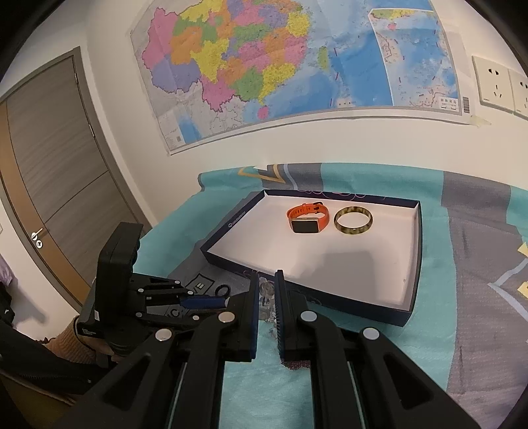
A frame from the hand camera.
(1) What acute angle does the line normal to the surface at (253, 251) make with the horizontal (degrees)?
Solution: 90
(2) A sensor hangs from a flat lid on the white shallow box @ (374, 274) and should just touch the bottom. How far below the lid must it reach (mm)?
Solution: 28
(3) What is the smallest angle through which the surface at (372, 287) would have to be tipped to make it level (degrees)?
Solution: 0
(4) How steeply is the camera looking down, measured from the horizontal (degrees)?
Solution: 30
